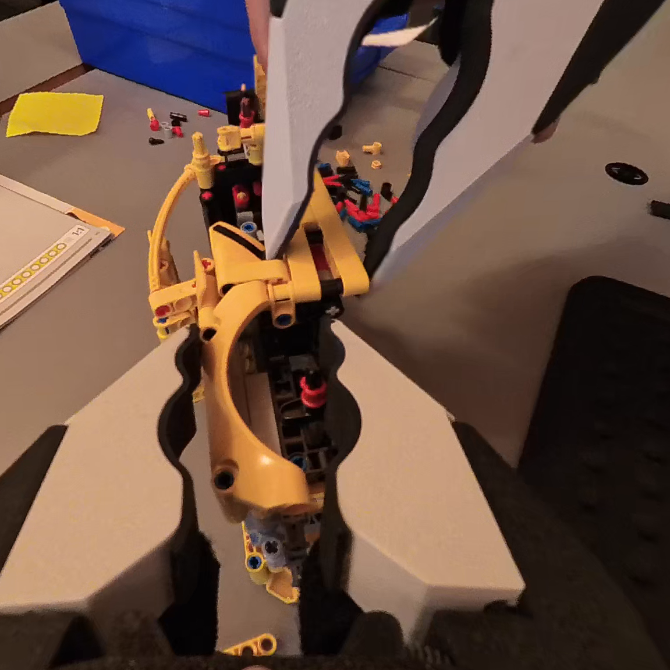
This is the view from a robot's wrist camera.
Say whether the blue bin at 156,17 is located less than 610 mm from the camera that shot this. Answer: yes
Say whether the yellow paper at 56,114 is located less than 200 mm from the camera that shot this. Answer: no
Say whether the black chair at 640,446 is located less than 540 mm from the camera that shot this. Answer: yes
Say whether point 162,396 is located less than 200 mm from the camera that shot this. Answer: yes
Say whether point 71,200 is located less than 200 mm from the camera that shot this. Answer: no
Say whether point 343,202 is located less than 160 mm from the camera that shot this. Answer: no
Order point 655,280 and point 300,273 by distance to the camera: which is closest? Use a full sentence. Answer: Comparing point 655,280 and point 300,273, the smaller distance from the camera belongs to point 300,273.
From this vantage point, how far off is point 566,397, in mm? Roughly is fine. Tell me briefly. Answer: The picture puts point 566,397 at a depth of 271 mm.
